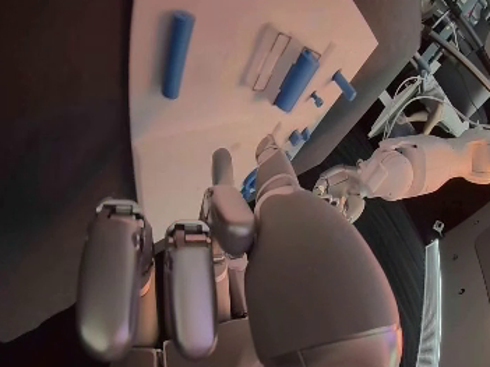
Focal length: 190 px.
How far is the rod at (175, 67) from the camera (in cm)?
10.2
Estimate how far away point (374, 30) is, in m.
0.226
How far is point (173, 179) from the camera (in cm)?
22.1
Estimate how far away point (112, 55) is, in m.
0.081
